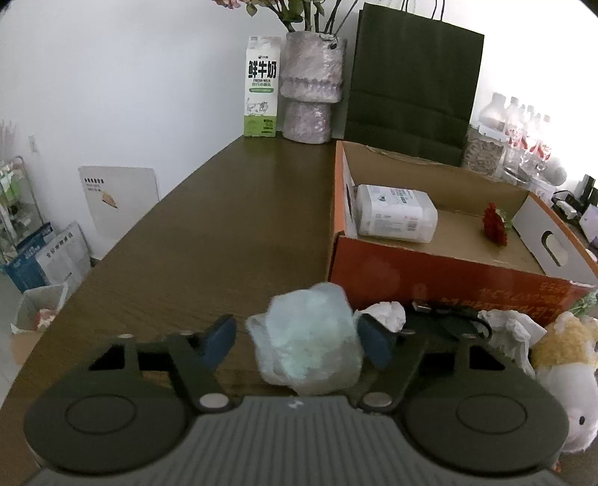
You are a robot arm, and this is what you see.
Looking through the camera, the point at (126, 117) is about 27.3 inches away.
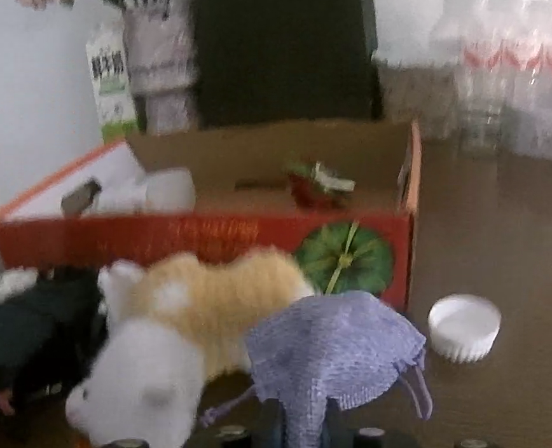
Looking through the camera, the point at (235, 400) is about 9.1 inches away.
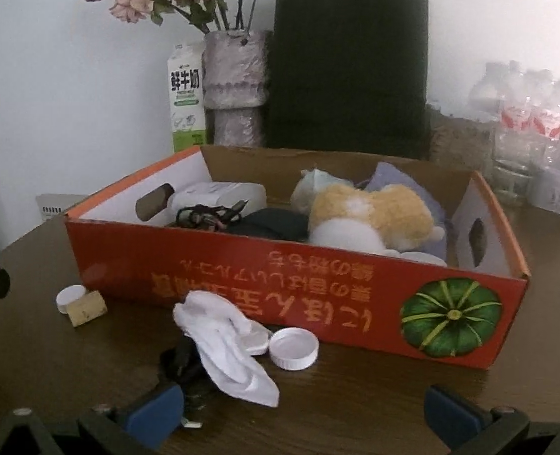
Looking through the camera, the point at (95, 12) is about 31.1 inches away.
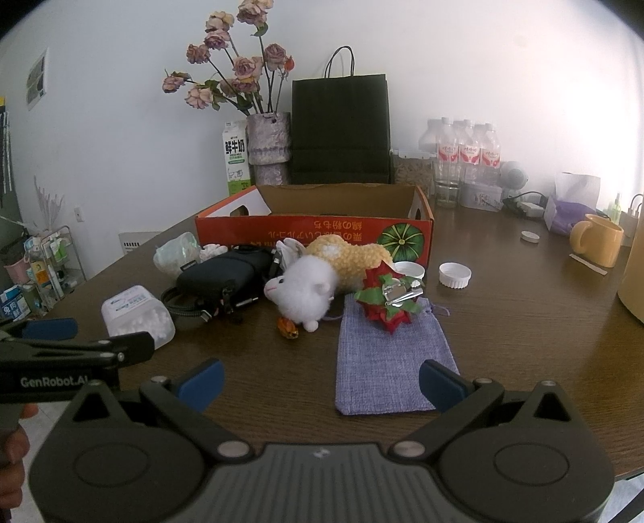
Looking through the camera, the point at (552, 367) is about 8.2 inches away.
